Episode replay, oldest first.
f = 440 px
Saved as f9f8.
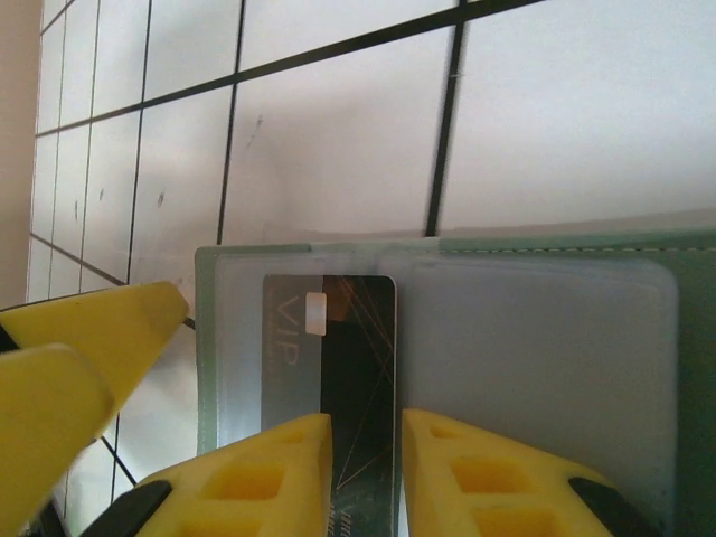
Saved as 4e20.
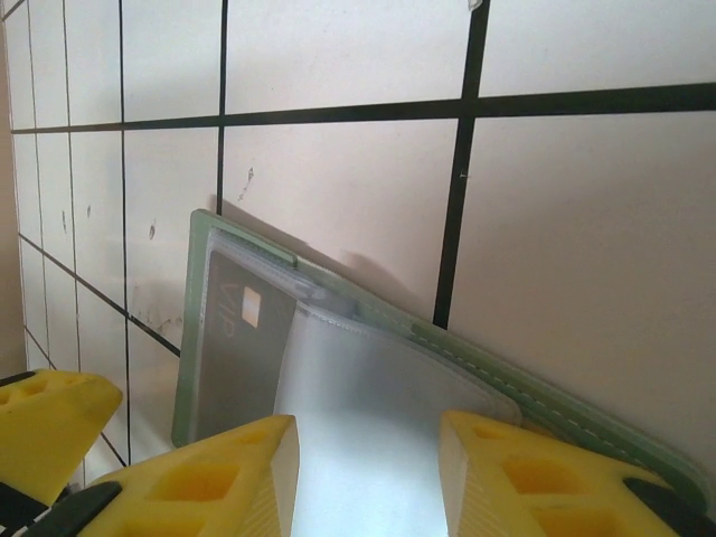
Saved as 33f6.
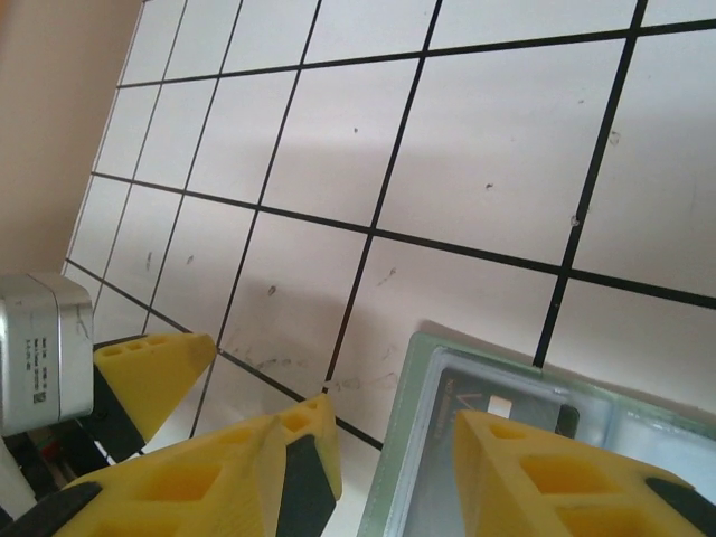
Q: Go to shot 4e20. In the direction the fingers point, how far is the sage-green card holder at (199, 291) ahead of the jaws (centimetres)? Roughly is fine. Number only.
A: 8
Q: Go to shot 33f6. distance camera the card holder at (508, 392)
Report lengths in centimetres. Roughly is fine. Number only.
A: 18
